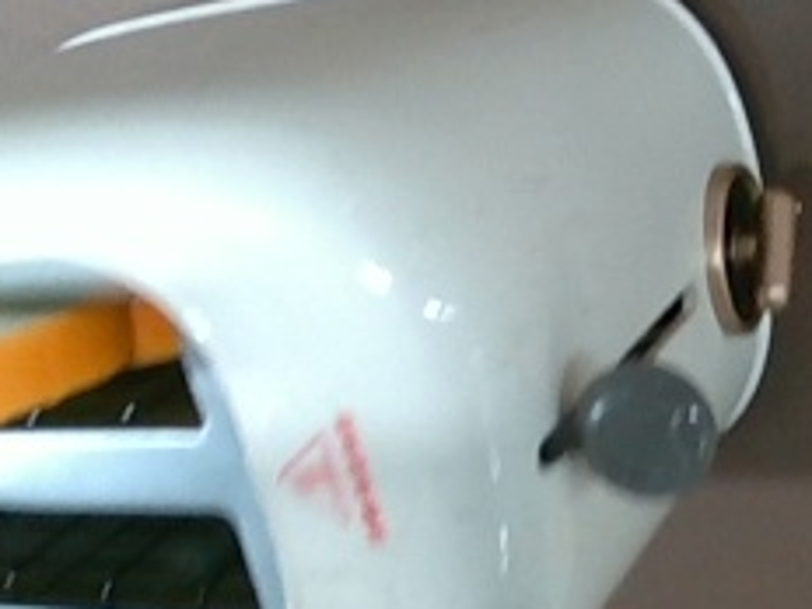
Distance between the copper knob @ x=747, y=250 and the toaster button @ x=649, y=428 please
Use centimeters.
10

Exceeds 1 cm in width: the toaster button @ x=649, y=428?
yep

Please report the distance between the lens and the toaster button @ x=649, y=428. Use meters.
0.22

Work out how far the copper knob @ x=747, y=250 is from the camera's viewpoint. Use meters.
0.31

